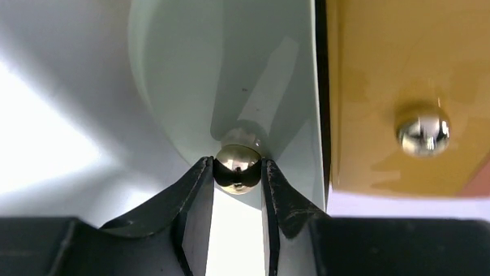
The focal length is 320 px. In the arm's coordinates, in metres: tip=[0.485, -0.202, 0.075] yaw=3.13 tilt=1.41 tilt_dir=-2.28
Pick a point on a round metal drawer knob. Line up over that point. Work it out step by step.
Round metal drawer knob: at (423, 136)
Where the gripper would land: (132, 161)
Offset right in the picture: about 0.009 m
Offset up in the picture: about 0.014 m
Picture right, in the arm's axes = (cos(yaw), sin(yaw)) = (cos(3.13), sin(3.13)) = (-1.000, 0.012)
Picture up, in the arm's axes = (-sin(yaw), cos(yaw)) = (-0.012, -1.000)
Move = offset right * picture right + offset up * picture up = 0.009 * (-1.000, 0.012) + 0.014 * (-0.012, -1.000) = (-0.009, -0.014) m
Goal = tip + move = (0.485, -0.202) + (-0.009, -0.014) = (0.476, -0.216) m
Length of the move = sqrt((-0.009)^2 + (-0.014)^2) = 0.017 m
Already lined up (within 0.02 m)? 0.017 < 0.02, so yes
